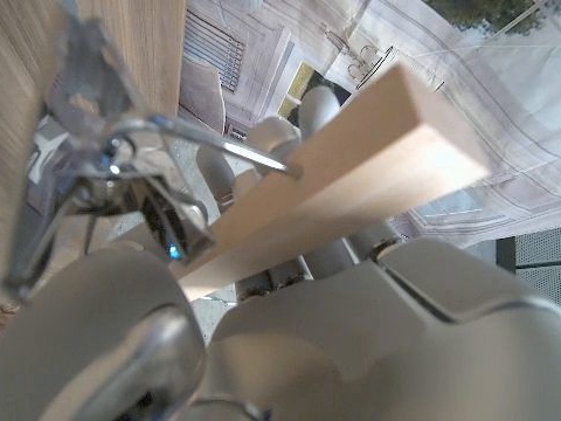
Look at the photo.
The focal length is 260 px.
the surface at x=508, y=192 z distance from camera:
0.546 m
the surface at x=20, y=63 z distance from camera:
0.234 m
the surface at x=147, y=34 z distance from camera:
0.418 m
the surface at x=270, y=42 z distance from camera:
0.531 m
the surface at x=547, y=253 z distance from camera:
1.239 m
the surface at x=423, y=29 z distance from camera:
0.412 m
